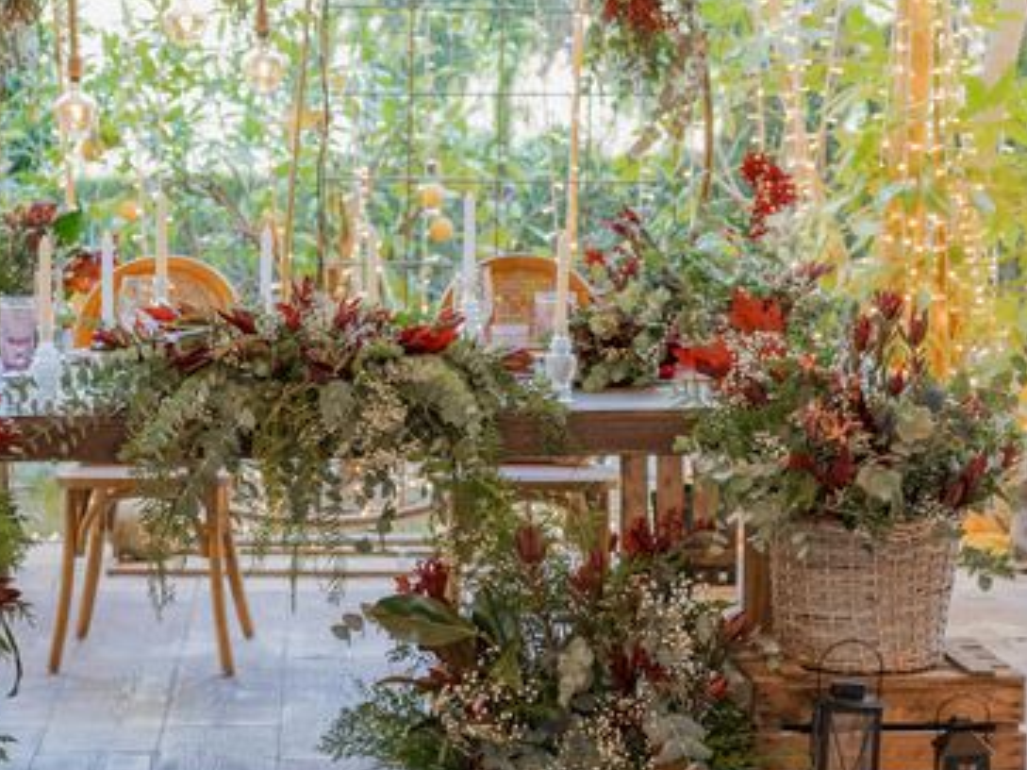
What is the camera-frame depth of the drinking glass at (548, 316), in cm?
460.9
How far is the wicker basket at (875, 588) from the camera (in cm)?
396.1
